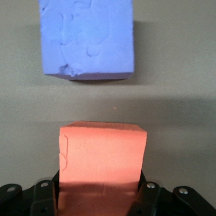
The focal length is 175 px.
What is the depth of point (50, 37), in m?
0.114
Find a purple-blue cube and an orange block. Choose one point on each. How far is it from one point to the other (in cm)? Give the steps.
Purple-blue cube: pixel (87, 38), depth ≈ 11.3 cm
Orange block: pixel (102, 150), depth ≈ 11.7 cm
Gap in the image plane ≈ 7.5 cm
Depth gap = 11.7 - 11.3 = 0.4 cm
Straight-line distance = sqrt(gap in the image plane^2 + depth gap^2) = sqrt(7.5^2 + 0.4^2) = 7.5 cm
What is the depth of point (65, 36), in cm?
11.4
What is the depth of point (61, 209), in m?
0.122
